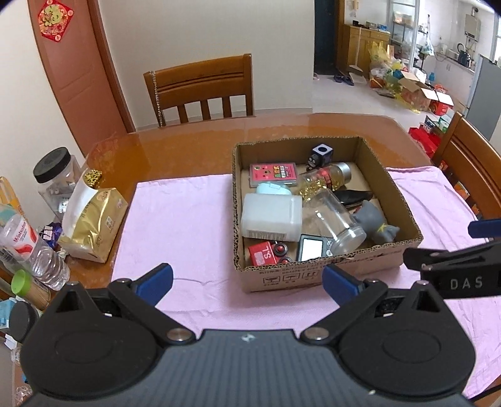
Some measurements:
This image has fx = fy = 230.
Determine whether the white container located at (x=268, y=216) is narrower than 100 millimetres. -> yes
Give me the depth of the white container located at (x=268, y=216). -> 313 millimetres
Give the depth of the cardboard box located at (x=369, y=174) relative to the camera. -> 391 millimetres
